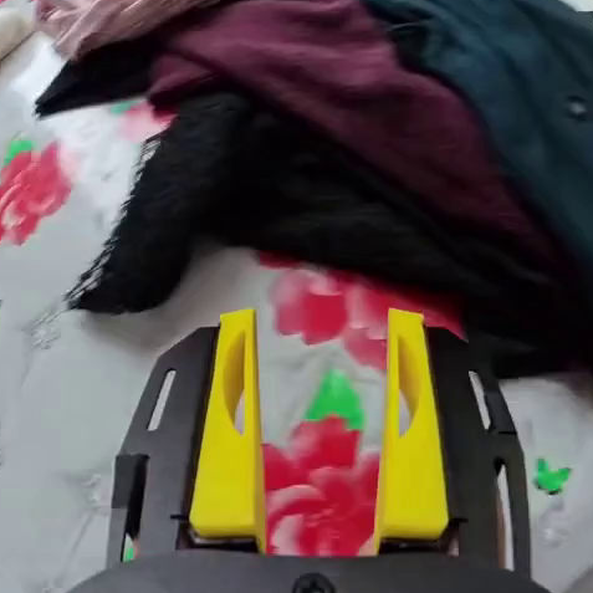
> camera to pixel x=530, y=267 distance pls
247 mm
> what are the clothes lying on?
the clothes are lying on a white sheet with a flower pattern.
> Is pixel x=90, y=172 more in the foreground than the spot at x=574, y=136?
no
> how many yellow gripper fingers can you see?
two yellow fingers
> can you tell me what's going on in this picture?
a gripper is reaching toward a pile of dark and pinkish clothes spread over a floral surface.
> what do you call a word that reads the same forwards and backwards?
a palindrome
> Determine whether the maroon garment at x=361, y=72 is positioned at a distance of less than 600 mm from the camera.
yes
